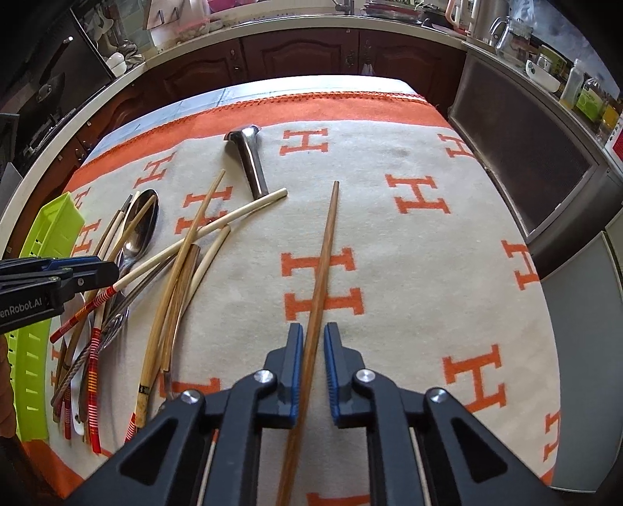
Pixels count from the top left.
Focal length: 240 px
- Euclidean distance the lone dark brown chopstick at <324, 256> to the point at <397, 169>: 11.1 cm.
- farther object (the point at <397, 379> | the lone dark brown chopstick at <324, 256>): The lone dark brown chopstick at <324, 256>.
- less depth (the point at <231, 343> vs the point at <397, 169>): The point at <231, 343>.
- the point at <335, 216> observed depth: 16.5 cm.
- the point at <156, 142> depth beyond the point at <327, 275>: 9.9 cm.
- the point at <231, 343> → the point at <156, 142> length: 29.8 cm.
